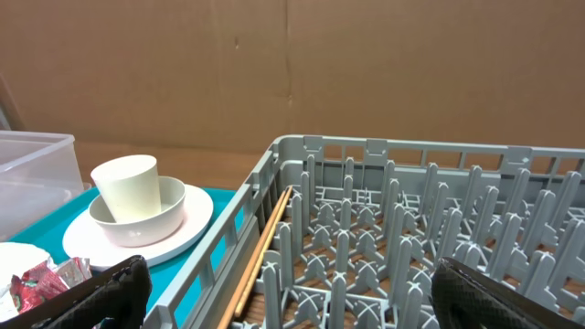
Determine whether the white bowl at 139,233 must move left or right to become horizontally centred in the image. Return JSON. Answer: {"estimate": "right"}
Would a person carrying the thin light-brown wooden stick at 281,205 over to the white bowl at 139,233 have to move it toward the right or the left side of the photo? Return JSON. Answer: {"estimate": "left"}
